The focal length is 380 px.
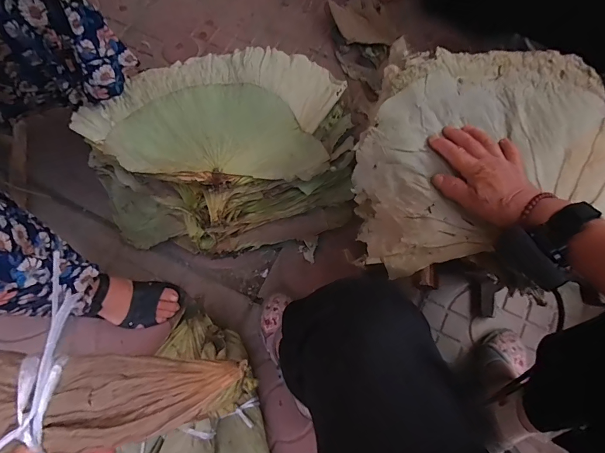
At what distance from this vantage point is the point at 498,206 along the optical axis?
1.368 feet

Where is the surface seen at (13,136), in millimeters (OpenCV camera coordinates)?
(-657, -204, 856)

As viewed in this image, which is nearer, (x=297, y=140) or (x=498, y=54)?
(x=498, y=54)

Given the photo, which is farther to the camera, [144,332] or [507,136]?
[144,332]

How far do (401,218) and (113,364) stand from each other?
0.348 meters

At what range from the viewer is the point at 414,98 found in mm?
508

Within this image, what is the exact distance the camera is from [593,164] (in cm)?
49.0

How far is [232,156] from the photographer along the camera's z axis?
67.7 centimetres

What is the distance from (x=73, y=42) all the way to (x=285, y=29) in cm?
60.4

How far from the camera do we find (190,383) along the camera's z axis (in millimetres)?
299

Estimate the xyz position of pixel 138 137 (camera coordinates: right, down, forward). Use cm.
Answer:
(-29.5, -16.1, 67.8)

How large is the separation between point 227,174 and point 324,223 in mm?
238

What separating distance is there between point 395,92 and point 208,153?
342 millimetres

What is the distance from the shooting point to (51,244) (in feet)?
1.693

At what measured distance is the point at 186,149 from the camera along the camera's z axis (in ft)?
2.240

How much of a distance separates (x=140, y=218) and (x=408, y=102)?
550 mm

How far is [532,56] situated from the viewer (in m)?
0.563

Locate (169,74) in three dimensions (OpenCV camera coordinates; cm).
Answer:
(-27.3, -31.3, 77.5)

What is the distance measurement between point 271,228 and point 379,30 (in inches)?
25.39

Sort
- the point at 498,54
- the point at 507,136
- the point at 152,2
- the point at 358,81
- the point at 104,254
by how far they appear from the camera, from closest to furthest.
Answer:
the point at 507,136, the point at 498,54, the point at 104,254, the point at 358,81, the point at 152,2

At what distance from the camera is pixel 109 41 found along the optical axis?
0.595m

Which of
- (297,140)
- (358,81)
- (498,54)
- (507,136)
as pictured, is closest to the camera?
(507,136)

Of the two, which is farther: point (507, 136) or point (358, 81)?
point (358, 81)
